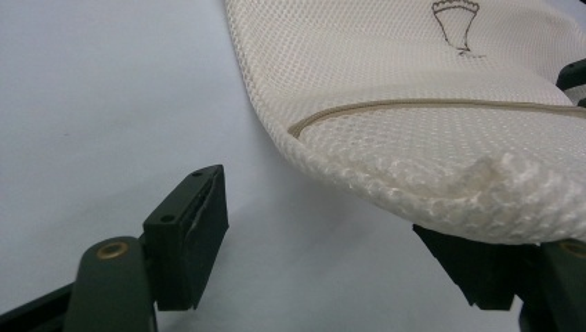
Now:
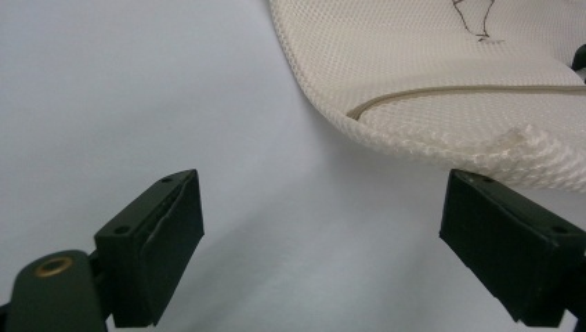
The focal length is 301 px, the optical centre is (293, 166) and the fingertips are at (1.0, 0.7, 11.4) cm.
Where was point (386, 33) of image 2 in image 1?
[357, 39]
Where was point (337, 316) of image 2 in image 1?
out of view
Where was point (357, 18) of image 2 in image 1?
[325, 20]
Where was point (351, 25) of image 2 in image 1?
[318, 27]
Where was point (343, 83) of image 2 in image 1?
[298, 91]
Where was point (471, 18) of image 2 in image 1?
[452, 30]
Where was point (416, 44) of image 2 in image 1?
[390, 54]
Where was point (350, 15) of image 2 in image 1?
[318, 16]
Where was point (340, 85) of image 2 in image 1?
[294, 93]
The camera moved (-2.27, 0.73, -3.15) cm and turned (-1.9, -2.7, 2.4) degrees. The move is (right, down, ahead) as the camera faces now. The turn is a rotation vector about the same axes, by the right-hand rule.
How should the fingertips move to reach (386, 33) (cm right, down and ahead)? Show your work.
Match in image 1: (357, 39)
Lens distortion: small
With the camera's turn undone = (357, 39) rotated by (1.9, 2.7, -2.4) degrees = (367, 23)
Disparity in x = 367 - 386 = -19 px
Pixels from centre = 367 - 293 = 74 px
Depth = (focal length × move right - pixels from centre × move ahead) / disparity = (301 × (-2.27) - 74 × (-3.15)) / (-19) = (-683.27 - (-233.1)) / (-19) = -450.17 / (-19) = 23.7 cm
Right of the camera = (x - centre x) × depth / focal length = (386 - 293) × 23.7 / 301 = 7.3 cm
Down from the camera = (y - centre y) × depth / focal length = (33 - 166) × 23.7 / 301 = -10.5 cm
From the fingertips = (right, down, depth) - fingertips = (7.3, -10.5, 23.7) - (1.0, 0.7, 11.4) = (6.3, -11.2, 12.3) cm
Is that point where the fingertips would close? no
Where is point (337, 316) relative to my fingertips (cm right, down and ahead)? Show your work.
Match in image 1: out of view, so can't triangulate
Depth ≈ 13.7 cm
Right of the camera = (x - centre x) × depth / focal length = (337 - 293) × 13.7 / 301 = 2.0 cm
Down from the camera = (y - centre y) × depth / focal length = (316 - 166) × 13.7 / 301 = 6.8 cm
From the fingertips = (right, down, depth) - fingertips = (2.0, 6.8, 13.7) - (1.0, 0.7, 11.4) = (1.0, 6.1, 2.3) cm
Is that point where the fingertips would close? no
